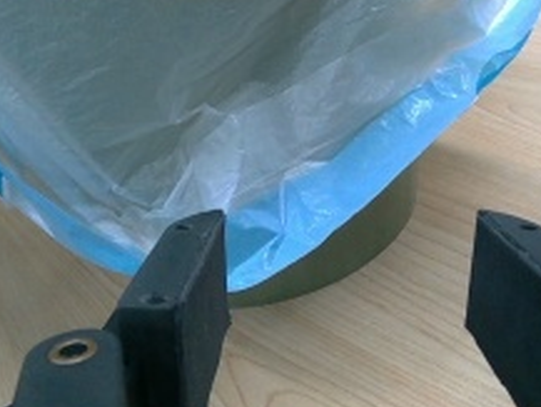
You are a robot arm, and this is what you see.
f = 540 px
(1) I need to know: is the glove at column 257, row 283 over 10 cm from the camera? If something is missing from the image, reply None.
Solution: None
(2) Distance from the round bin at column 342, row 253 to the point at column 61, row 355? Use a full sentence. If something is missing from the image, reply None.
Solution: The round bin at column 342, row 253 lies at a distance from the point at column 61, row 355 of about 16.9 cm.
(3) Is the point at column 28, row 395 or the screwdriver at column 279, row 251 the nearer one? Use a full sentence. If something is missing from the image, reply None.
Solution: None
